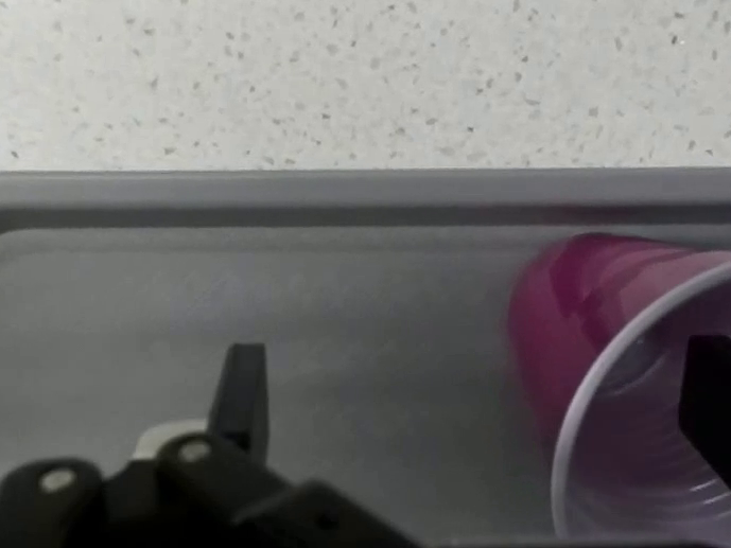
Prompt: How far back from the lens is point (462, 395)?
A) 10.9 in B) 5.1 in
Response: A)

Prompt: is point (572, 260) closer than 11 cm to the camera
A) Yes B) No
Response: B)

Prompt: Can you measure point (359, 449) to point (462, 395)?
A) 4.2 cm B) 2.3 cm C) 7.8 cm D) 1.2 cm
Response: A)

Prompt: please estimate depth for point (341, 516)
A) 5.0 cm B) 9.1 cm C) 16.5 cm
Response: B)

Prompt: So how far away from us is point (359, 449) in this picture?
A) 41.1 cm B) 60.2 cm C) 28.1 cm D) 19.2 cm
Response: C)

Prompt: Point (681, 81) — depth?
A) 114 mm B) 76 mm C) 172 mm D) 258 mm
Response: D)

